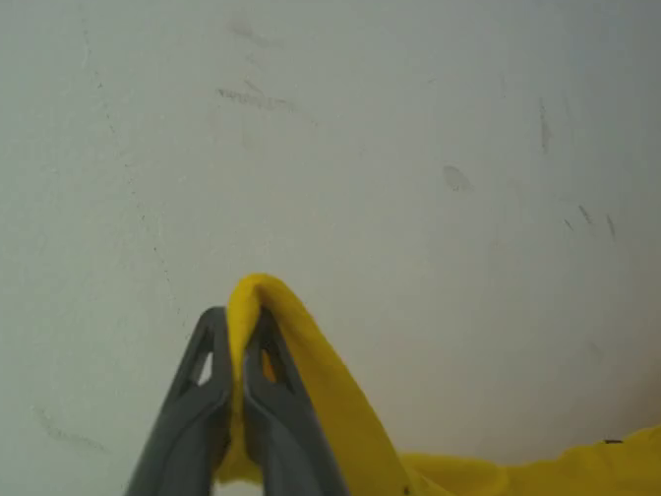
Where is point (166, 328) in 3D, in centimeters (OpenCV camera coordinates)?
(-6.0, 3.0, 17.3)

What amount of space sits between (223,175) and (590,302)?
192 mm

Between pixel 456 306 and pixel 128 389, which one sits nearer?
pixel 128 389

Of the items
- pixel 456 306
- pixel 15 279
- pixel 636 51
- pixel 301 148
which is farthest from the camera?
pixel 636 51

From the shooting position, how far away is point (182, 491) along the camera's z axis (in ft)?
0.200

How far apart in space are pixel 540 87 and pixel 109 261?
0.665ft

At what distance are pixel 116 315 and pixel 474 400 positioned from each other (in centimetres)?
16.3

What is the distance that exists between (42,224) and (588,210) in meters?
0.243

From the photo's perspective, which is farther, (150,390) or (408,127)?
(408,127)

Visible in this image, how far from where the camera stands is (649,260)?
276 millimetres

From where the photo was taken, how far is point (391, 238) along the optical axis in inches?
8.27

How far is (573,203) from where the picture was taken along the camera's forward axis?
251 mm

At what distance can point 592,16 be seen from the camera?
25.5 centimetres

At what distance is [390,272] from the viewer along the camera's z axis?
8.32 inches

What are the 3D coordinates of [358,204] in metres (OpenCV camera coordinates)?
(0.011, -0.018, 0.203)

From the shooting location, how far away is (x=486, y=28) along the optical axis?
224 millimetres

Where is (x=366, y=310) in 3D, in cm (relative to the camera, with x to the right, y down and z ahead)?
(1.4, 2.6, 20.8)

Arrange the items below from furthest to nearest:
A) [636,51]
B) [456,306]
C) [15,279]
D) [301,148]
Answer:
[636,51] → [456,306] → [301,148] → [15,279]

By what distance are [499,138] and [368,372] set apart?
11.8cm

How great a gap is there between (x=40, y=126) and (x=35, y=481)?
0.410 feet

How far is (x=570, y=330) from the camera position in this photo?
25.6 cm

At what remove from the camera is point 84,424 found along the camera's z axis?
163mm
